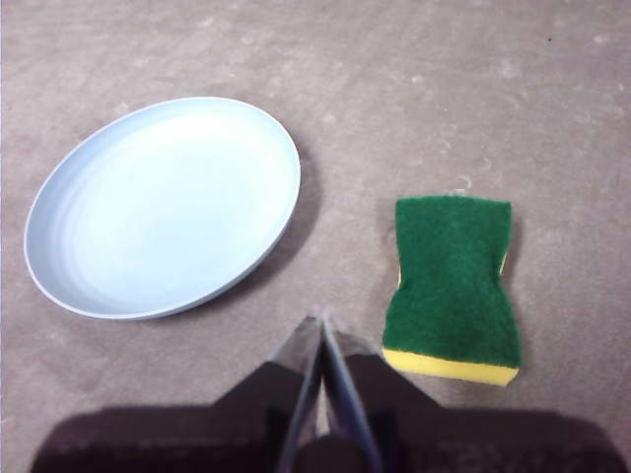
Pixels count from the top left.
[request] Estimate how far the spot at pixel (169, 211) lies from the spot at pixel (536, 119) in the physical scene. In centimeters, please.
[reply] 28.5 cm
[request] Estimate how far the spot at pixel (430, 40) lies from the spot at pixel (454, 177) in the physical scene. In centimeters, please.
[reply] 16.5 cm
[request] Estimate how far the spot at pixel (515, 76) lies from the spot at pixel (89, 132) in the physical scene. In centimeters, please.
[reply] 37.3 cm
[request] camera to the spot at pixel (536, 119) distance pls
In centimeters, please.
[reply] 33.9 cm
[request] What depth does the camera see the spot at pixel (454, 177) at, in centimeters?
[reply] 31.9 cm
